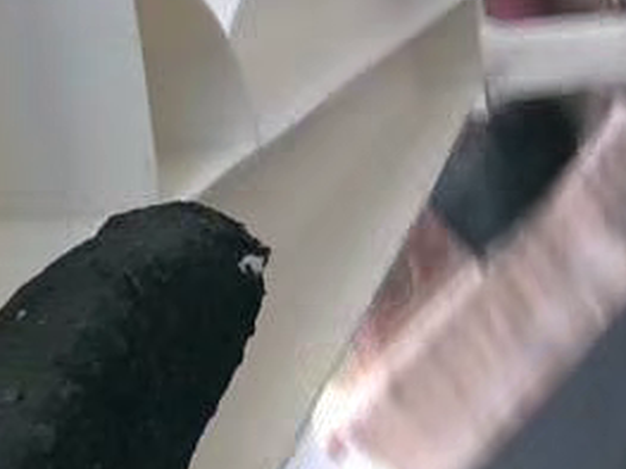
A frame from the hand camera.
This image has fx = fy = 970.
> From the camera's viewpoint, is pixel (29, 370) closer in than pixel (213, 398)?
Yep.
> More than 12 cm between the camera and pixel (98, 336)?
Nope.
> Please estimate how far pixel (208, 286) lies from pixel (98, 336). In centimetres, please. A rough figure will do. Tell me briefly.
Best guess: 2 cm.
> Depth to pixel (146, 336), please. In centimetres, please. A rough figure will do. Tell me briefly.
Around 8 cm.
